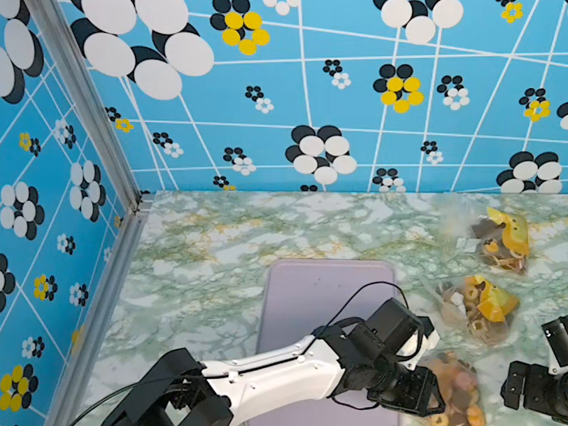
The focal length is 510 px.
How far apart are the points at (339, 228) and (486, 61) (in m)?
0.463
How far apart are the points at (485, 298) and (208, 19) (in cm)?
73.0
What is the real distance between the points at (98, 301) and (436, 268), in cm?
73.0
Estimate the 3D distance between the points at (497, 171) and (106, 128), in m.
0.879
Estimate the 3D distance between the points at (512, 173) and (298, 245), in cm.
53.5
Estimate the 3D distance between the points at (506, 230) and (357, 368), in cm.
60.7
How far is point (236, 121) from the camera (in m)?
1.107
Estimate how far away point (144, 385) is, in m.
0.487
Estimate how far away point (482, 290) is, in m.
1.001
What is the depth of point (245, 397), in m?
0.498
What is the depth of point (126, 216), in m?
1.254
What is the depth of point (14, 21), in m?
0.844
